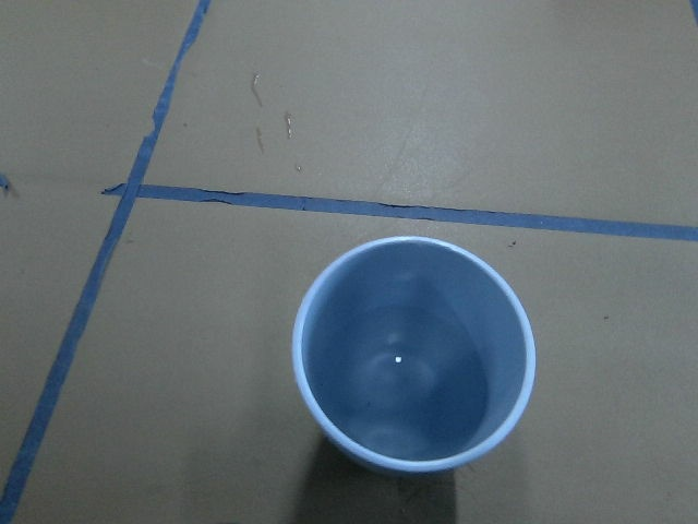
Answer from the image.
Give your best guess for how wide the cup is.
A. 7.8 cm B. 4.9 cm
A.
